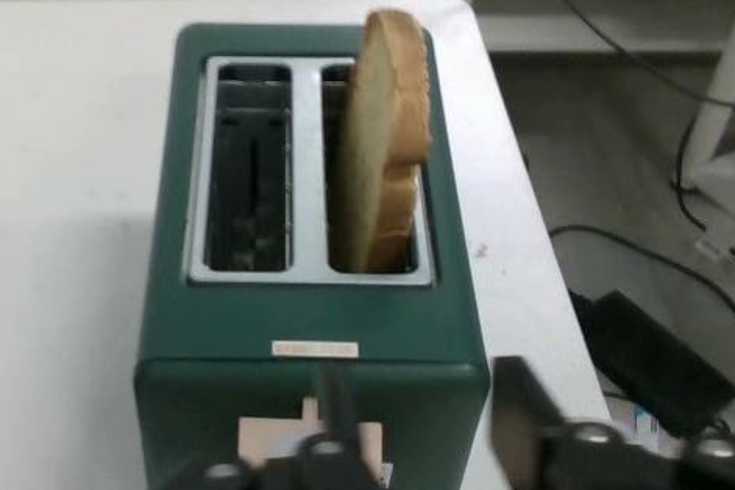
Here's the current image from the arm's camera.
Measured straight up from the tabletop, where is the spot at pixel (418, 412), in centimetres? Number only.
13.4
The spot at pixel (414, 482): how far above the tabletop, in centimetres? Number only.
8.5
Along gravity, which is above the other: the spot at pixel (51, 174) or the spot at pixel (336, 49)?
spot at pixel (336, 49)
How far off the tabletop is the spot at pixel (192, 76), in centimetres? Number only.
15.6
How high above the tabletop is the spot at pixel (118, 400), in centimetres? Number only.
0.0
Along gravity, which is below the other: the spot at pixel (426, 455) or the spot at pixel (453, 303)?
spot at pixel (426, 455)
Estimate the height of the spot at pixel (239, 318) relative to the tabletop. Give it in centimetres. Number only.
15.5
